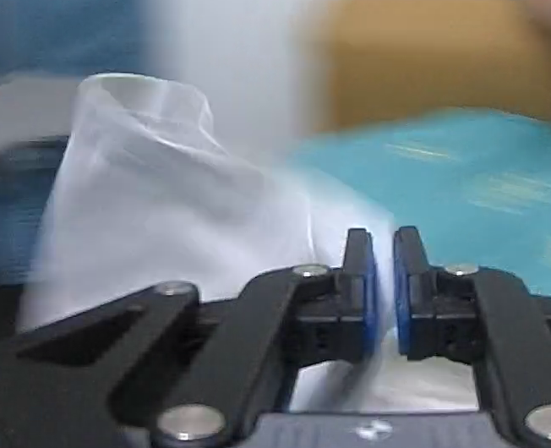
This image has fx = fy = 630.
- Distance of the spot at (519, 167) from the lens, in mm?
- about 659 mm
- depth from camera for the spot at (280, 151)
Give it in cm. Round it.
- about 114 cm
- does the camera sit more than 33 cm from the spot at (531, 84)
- yes
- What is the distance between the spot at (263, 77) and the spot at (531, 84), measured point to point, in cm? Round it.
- about 49 cm
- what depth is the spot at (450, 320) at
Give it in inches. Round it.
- about 4 in
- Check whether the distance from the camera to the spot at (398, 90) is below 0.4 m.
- no
